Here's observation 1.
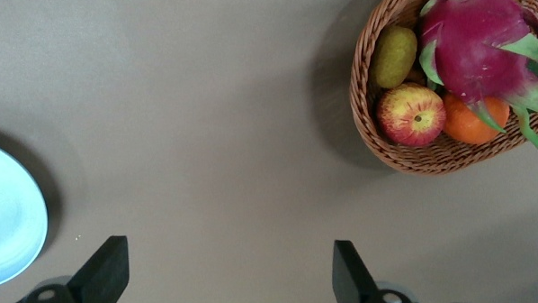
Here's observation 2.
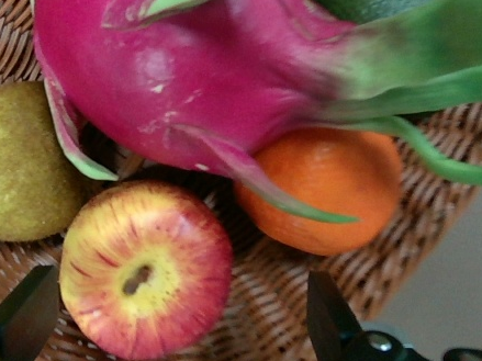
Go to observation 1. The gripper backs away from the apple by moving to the left.
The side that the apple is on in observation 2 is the left.
